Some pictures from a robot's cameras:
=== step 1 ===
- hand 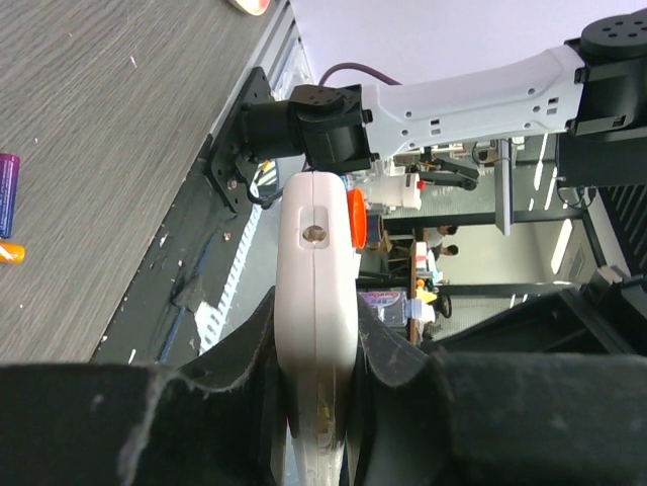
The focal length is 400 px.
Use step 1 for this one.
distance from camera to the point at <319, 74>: 0.73 m
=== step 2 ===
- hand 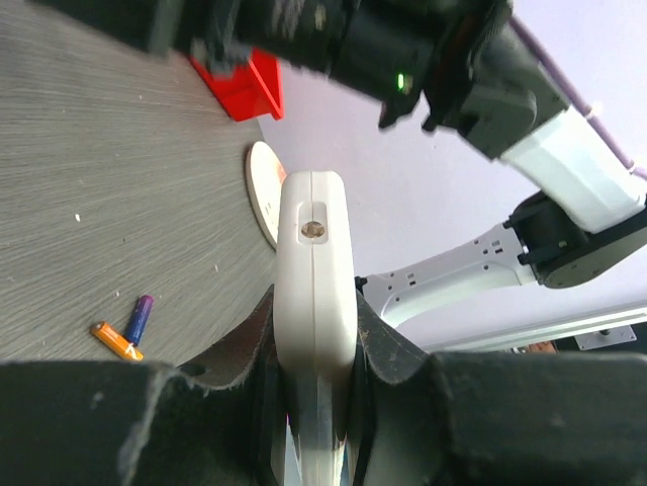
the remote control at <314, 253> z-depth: 0.09 m
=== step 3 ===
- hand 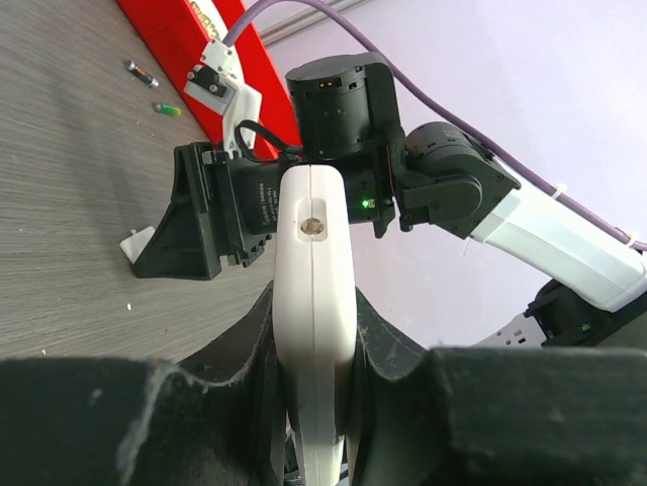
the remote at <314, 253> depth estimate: 0.09 m
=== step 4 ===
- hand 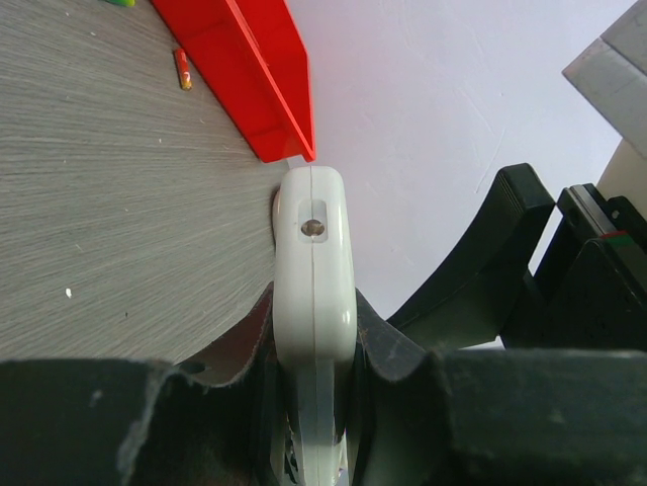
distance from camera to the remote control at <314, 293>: 0.08 m
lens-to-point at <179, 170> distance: 0.37 m
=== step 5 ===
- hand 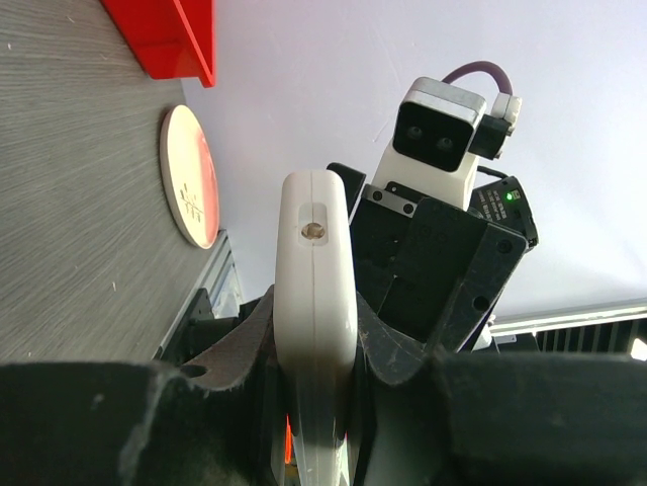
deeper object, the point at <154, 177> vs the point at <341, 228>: the point at <154, 177>
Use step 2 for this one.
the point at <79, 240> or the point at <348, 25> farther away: the point at <79, 240>
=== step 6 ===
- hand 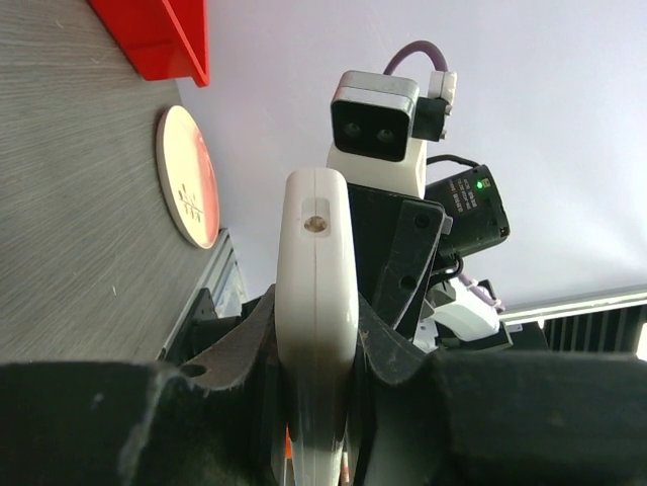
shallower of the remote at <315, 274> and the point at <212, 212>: the remote at <315, 274>
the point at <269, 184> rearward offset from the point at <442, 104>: 0.54 m
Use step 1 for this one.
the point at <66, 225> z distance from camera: 0.24 m
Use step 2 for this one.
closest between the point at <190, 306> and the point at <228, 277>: the point at <190, 306>
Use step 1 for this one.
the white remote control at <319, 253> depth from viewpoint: 0.09 m
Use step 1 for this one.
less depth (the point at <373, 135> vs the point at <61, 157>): the point at <61, 157>
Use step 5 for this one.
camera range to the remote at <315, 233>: 0.09 m
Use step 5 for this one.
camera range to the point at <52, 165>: 0.29 m
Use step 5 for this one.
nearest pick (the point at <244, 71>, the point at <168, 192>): the point at <168, 192>
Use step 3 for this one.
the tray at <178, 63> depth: 0.48 m
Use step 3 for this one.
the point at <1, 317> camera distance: 0.22 m
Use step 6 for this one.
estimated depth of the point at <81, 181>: 0.33 m
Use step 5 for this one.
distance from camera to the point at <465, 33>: 0.65 m
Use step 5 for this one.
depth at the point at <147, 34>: 0.42 m
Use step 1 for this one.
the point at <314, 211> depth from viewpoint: 0.09 m
